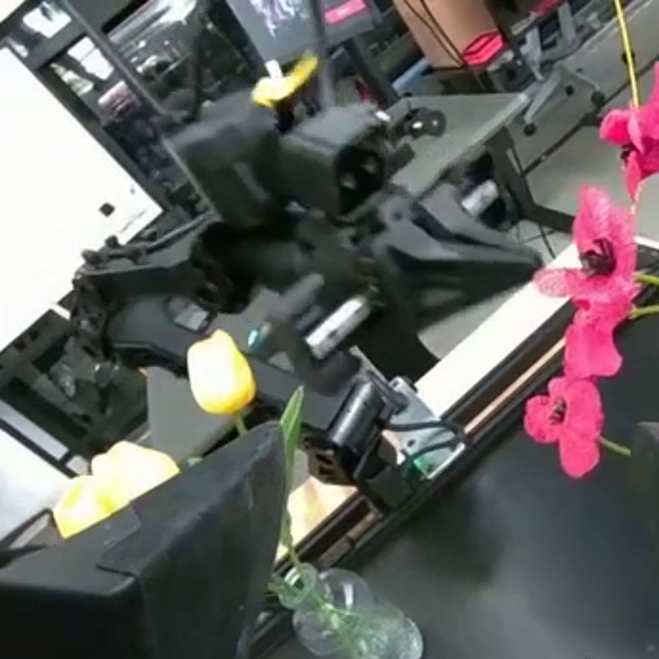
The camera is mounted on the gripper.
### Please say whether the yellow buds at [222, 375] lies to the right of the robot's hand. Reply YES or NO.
NO

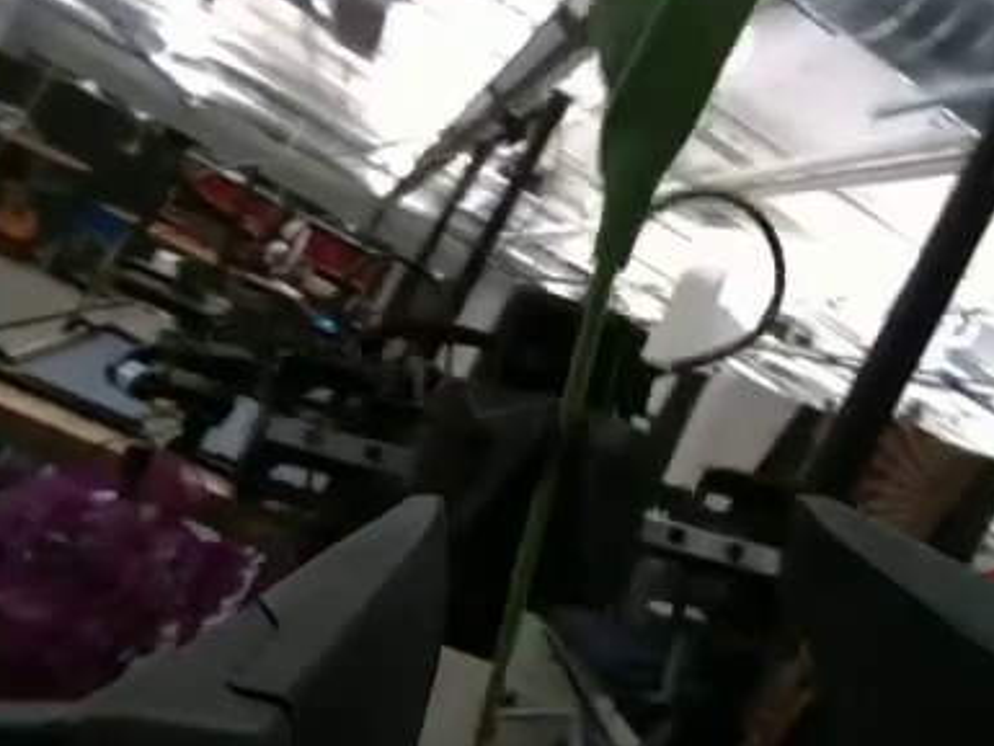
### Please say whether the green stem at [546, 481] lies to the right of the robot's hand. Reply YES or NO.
NO

